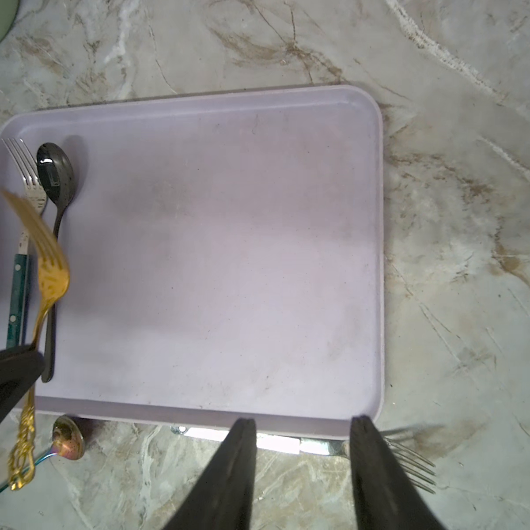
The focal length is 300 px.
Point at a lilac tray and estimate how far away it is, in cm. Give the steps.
Position in the image: (220, 313)
Endpoints: (188, 97), (212, 425)
Size in the image = √((212 - 188)² + (425 - 97)²) = 329 px
True size ≈ 27.6 cm
Distance = focal length × true size / size in the image = 300 × 27.6 / 329 = 25.2 cm
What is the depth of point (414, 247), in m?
0.246
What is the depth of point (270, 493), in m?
0.250
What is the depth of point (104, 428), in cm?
27.7
